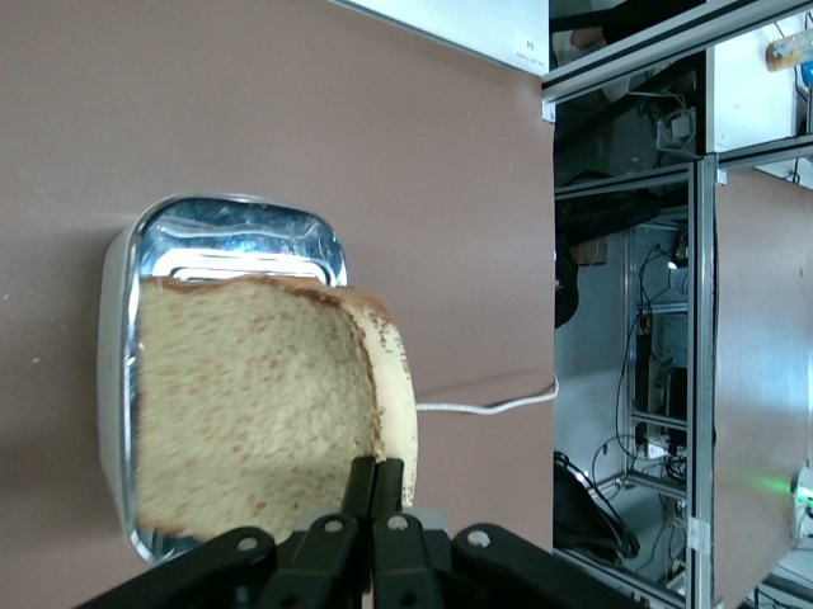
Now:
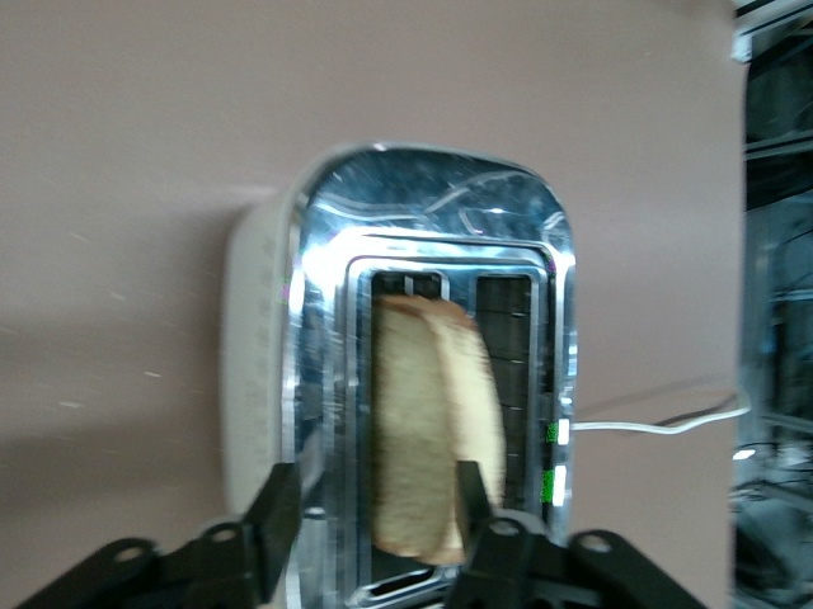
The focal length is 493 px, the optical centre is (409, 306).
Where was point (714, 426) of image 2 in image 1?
[535, 409]
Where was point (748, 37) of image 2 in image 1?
[553, 104]
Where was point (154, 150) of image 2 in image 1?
[41, 183]
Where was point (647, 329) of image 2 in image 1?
[473, 330]
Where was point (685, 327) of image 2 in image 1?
[507, 329]
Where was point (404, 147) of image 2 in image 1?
[213, 197]
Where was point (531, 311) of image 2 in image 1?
hidden
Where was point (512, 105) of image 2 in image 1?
[351, 153]
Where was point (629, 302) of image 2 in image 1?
[456, 308]
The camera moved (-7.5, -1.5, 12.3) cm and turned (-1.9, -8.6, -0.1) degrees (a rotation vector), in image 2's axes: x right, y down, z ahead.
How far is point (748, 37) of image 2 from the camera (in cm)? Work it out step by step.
In image 1: (553, 104)
Lens distortion: small
Corrected for the turn = (553, 104) rotated by (1.9, 8.6, 0.1) degrees = (641, 72)
Parallax in x = 641 - 748 = -107 px
Pixels from centre = 641 - 409 = 232 px
Depth = (focal length * move right - pixels from centre * move ahead) / parallax = (493 * (-7.5) - 232 * 12.3) / (-107) = (-3697.5 - 2853.6) / (-107) = -6551.1 / (-107) = 61.2 cm
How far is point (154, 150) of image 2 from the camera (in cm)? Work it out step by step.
In image 1: (41, 183)
Lens distortion: small
Corrected for the turn = (41, 183) rotated by (1.9, 8.6, 0.1) degrees = (143, 177)
Parallax in y = 177 - 150 = 27 px
Pixels from centre = 177 - 306 = -129 px
Depth = (focal length * move down - pixels from centre * move ahead) / parallax = (493 * (-1.5) - (-129) * 12.3) / 27 = (-739.5 - (-1586.7)) / 27 = 847.2 / 27 = 31.4 cm
